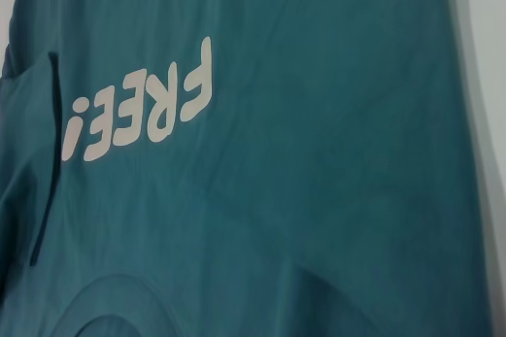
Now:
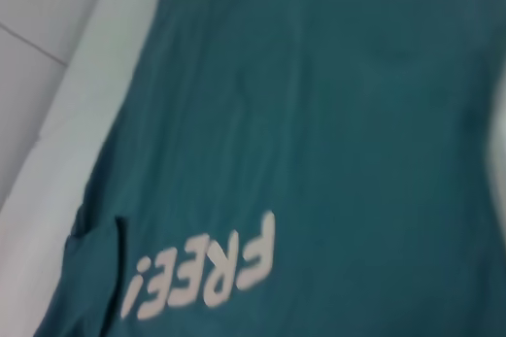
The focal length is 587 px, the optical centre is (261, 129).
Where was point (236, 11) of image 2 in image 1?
out of view
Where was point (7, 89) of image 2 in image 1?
out of view
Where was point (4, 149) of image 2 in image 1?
out of view
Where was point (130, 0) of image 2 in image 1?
out of view
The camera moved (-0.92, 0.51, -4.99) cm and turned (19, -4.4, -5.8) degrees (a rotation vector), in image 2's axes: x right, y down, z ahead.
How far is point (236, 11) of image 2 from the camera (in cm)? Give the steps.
Match in image 1: out of view, so can't triangulate
Depth ≈ 61.4 cm
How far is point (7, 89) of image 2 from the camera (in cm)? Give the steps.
Match in image 1: out of view, so can't triangulate
Depth ≈ 109.6 cm
